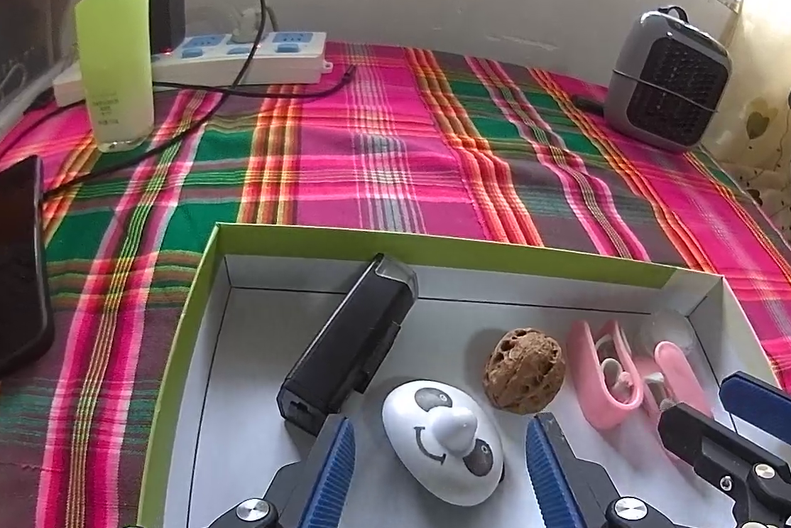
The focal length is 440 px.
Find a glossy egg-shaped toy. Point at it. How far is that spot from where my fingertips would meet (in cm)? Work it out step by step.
Where the fingertips would meet: pixel (438, 426), depth ≈ 13.1 cm
Glossy egg-shaped toy: pixel (444, 453), depth ≈ 12.3 cm
Forward = object depth − fingertip depth = 12.3 − 13.1 = -0.8 cm
Right of the fingertips ≈ 0.2 cm
Down from the fingertips ≈ 0.6 cm
Straight-line distance = √(forward² + right² + down²) = √((-0.8)² + 0.2² + 0.6²) = 1.0 cm
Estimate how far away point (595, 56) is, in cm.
52.1
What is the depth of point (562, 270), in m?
0.181
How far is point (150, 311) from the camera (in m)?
0.153
